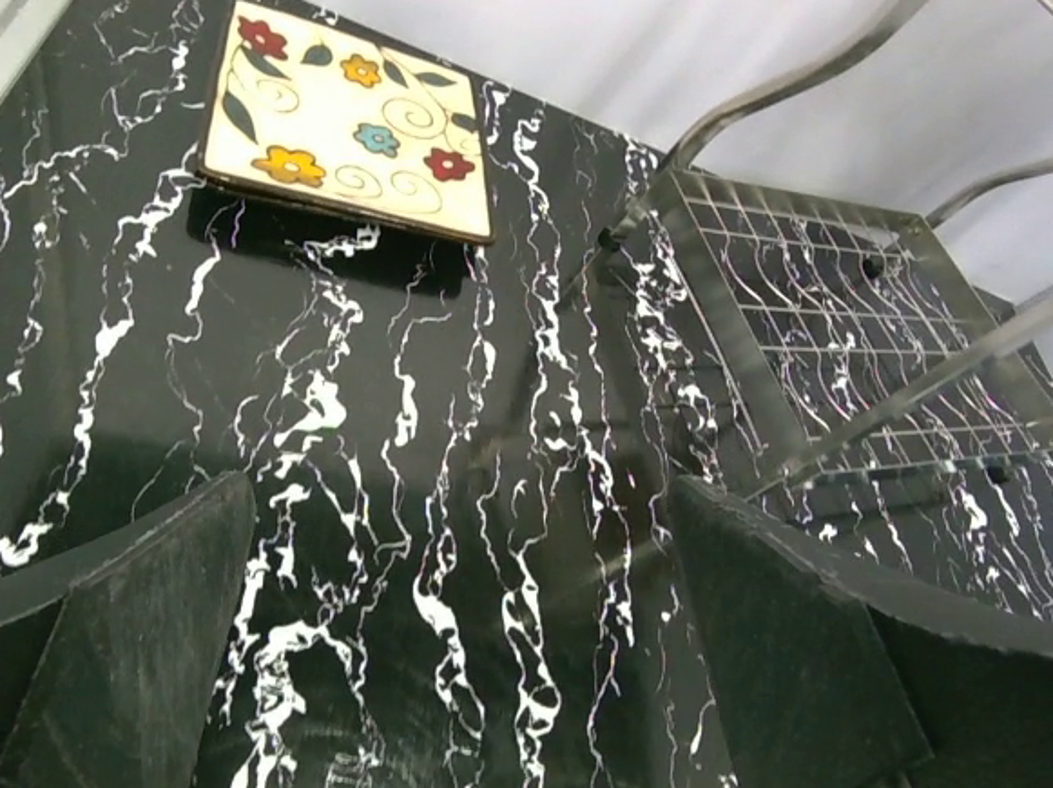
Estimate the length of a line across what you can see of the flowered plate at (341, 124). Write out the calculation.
Real span ≈ 20.4 cm
Opposite edges: (215, 89), (481, 152)
Span in pixels = √((481 - 215)² + (152 - 89)²) = 273 px
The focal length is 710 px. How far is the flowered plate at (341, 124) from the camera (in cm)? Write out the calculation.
Distance from the camera = focal length · real span / span in pixels = 710 · 20.4 / 273 = 53.1 cm
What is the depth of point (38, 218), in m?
0.417
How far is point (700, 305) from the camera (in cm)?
57.5
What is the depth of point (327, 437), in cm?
42.2
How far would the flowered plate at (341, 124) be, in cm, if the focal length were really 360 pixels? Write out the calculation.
Distance from the camera = focal length · real span / span in pixels = 360 · 20.4 / 273 = 26.9 cm
